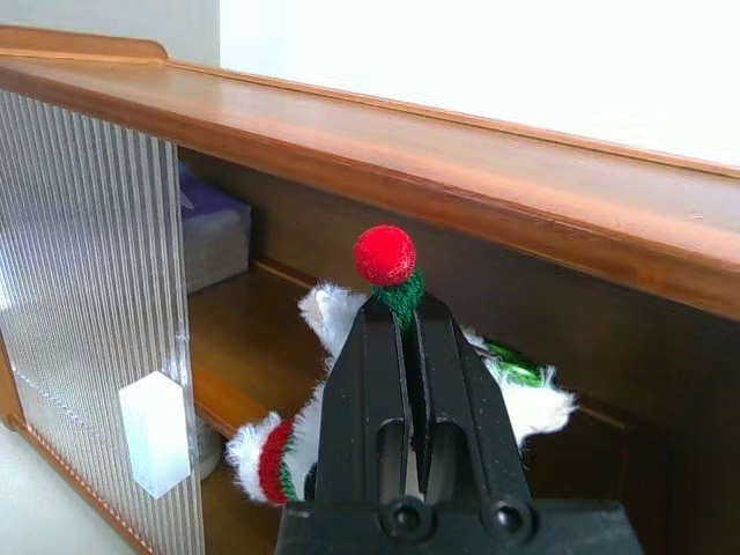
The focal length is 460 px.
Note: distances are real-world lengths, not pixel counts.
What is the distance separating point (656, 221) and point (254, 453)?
12.0 cm

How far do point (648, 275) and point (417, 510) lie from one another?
0.074m

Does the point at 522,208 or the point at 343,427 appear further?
the point at 522,208

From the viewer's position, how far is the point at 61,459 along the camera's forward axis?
362 mm

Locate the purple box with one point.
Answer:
[214,237]

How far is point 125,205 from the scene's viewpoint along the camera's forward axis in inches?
8.31

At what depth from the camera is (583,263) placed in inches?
4.00

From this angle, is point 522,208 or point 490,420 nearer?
point 490,420

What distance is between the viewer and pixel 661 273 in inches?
3.80

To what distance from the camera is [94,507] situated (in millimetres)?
341

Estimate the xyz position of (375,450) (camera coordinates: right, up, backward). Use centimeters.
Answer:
(0.2, -2.5, -6.5)

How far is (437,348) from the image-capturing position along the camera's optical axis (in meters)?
0.083

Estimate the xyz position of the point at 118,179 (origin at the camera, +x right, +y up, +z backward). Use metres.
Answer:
(-0.112, 0.044, -0.207)

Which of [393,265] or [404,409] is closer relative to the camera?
[404,409]

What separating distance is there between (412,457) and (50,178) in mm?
250

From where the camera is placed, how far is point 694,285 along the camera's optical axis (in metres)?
0.095

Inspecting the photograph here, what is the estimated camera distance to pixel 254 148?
0.474ft

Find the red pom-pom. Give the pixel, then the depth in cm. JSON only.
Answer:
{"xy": [384, 253], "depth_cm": 10.2}

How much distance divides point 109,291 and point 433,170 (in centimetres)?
20.2
